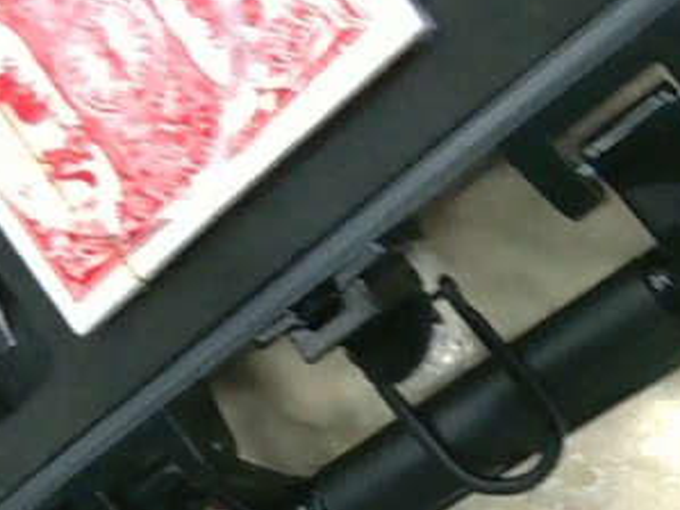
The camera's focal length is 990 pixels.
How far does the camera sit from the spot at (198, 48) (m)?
About 0.167 m
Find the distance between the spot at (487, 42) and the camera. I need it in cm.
About 15.8 cm
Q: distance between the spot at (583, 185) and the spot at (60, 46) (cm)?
About 9.3 cm
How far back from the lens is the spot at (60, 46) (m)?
About 0.178 m
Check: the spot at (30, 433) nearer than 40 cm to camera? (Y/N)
Y
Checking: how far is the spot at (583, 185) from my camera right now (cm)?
About 16.1 cm
